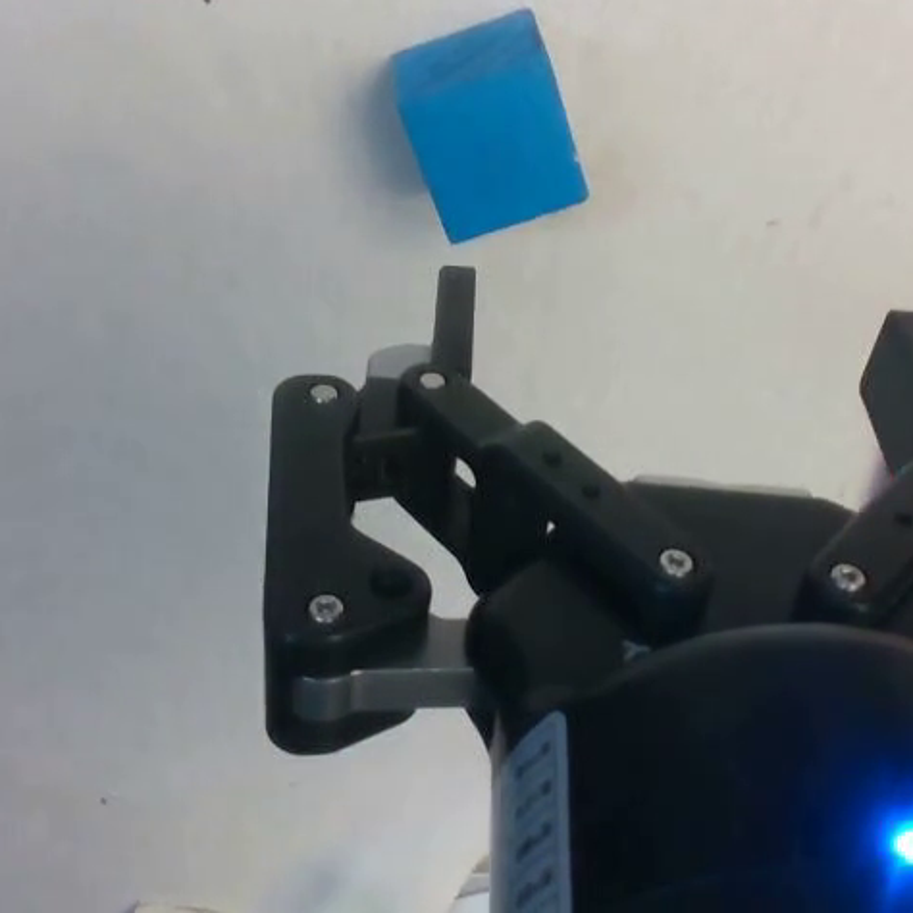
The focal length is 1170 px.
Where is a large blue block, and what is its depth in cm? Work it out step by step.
Location: (480, 108)
Edges: (457, 33), (519, 222)
Size in the image = √((519 - 457)² + (222 - 33)²) = 199 px
Real size ≈ 6.6 cm
Distance = focal length · real size / size in the image = 1170 · 6.6 / 199 = 38.8 cm
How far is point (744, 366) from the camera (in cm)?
48.1
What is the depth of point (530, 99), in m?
0.359
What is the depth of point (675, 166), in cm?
42.8
